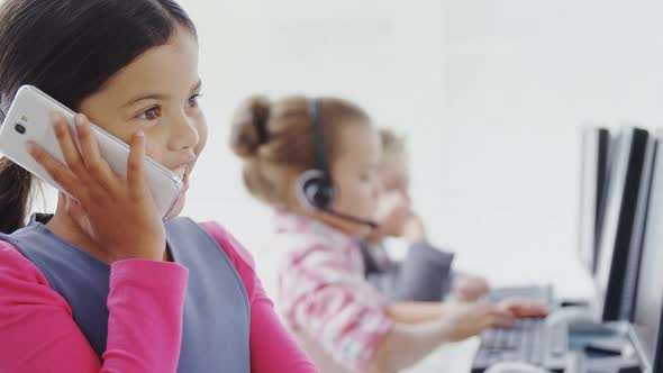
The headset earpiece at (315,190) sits 216 centimetres from the camera.
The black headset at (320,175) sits 217 centimetres from the camera.
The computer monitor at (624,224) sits 178 centimetres from the camera.
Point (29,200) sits 144 centimetres from the camera.
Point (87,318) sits 131 centimetres from the camera.
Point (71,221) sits 136 centimetres from the camera.
